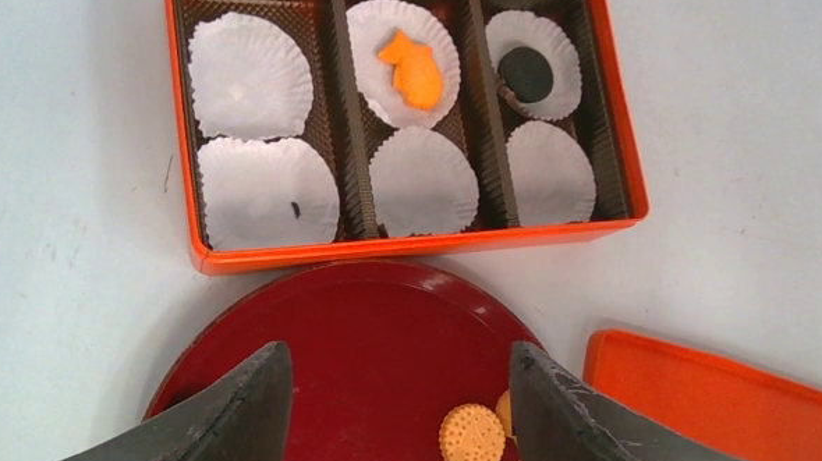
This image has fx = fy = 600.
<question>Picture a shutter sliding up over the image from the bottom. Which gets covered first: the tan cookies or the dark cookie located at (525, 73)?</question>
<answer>The tan cookies.</answer>
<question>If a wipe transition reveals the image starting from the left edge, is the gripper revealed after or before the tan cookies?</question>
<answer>Before.</answer>
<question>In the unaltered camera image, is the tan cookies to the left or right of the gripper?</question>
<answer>Right.</answer>
